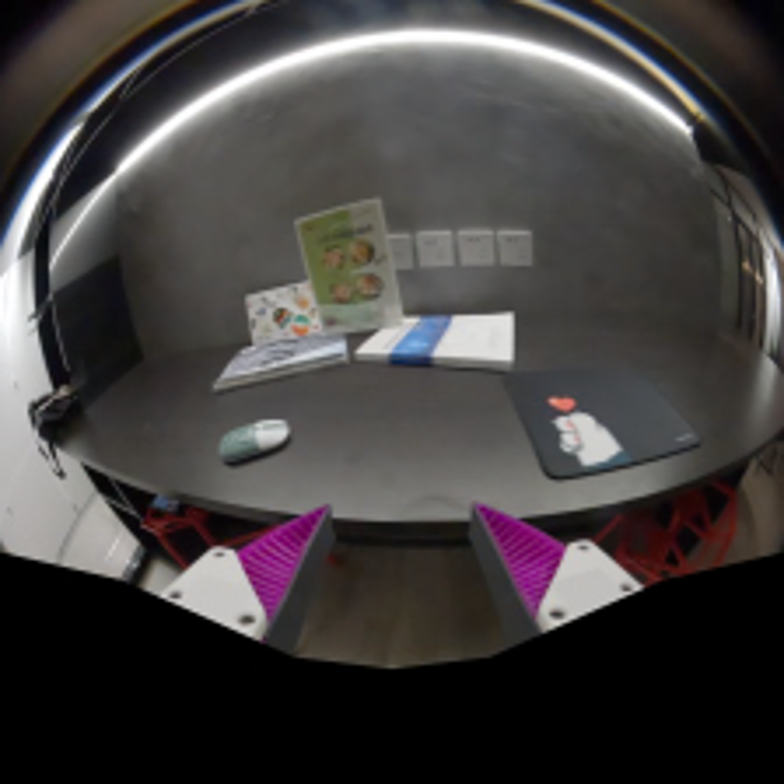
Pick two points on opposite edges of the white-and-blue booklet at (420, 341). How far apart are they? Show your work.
Actual span ≈ 29.4 cm
Opposite edges: (369, 341), (512, 341)
Apparent span = 512 − 369 = 143 px
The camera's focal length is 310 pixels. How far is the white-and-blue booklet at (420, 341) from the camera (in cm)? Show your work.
Distance = focal length × actual span ÷ apparent span = 310 × 29.4 ÷ 143 = 63.7 cm
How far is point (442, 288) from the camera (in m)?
0.741
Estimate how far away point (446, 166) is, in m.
0.583
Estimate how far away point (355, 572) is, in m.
1.195
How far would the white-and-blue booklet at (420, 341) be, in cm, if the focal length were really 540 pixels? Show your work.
Distance = focal length × actual span ÷ apparent span = 540 × 29.4 ÷ 143 = 111.0 cm
